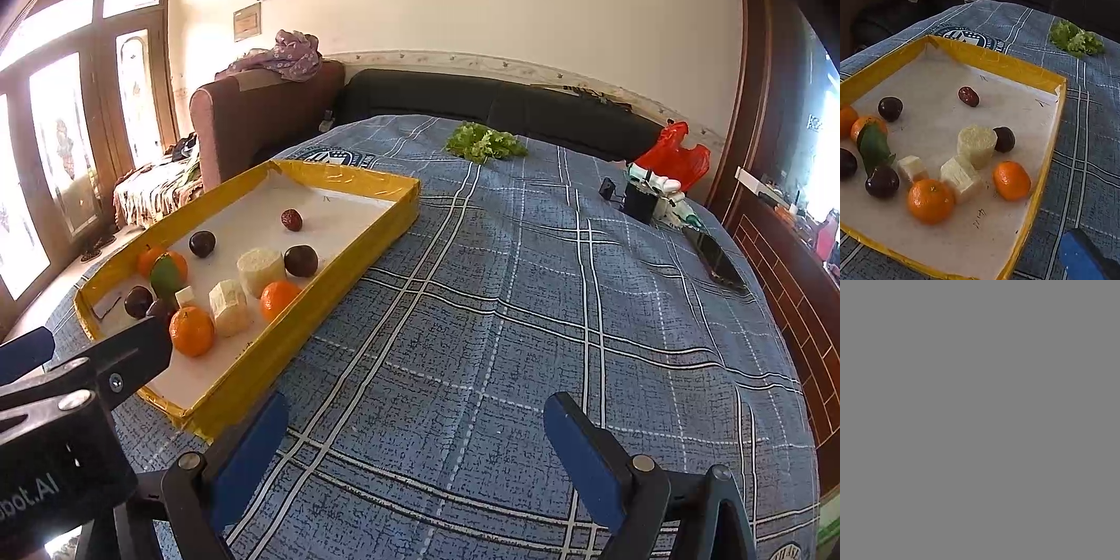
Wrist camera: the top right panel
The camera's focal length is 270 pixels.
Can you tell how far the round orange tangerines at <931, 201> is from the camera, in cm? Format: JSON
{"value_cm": 19.7}
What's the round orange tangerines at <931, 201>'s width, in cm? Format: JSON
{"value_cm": 3.8}
